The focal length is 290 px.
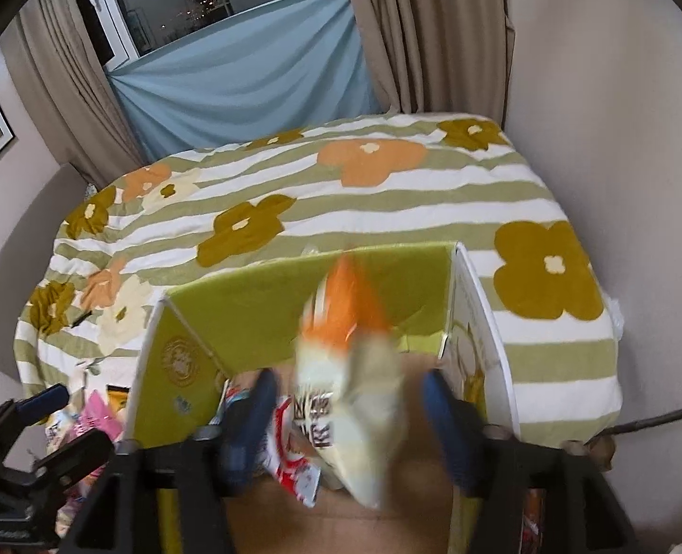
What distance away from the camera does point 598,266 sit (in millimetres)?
559

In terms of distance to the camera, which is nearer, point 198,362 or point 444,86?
point 198,362

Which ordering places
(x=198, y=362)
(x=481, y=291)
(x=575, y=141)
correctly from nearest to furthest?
1. (x=481, y=291)
2. (x=198, y=362)
3. (x=575, y=141)

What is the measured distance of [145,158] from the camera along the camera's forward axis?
1.23m

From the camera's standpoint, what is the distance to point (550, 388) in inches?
14.27

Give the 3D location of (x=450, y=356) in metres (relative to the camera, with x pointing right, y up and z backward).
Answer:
(0.092, -0.066, -0.226)

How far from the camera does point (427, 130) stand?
860 mm

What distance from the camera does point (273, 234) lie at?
2.192 ft

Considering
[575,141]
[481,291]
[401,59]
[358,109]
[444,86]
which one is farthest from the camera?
[358,109]

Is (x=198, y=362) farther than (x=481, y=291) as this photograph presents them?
Yes

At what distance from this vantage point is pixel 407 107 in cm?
102.3

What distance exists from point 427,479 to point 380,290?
0.541 ft

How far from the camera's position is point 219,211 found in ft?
2.59

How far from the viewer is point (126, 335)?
24.70 inches

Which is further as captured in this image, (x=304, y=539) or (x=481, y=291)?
(x=304, y=539)

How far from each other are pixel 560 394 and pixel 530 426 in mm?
76

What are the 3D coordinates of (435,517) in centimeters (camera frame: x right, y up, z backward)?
(7.7, -19.6, -16.8)

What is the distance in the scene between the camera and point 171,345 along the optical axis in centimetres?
21.7

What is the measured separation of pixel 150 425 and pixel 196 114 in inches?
57.59

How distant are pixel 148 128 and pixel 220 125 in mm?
428

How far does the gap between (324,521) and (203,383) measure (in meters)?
0.17

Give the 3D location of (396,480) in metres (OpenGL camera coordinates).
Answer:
(0.047, -0.170, -0.197)

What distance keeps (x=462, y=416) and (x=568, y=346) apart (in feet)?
1.57
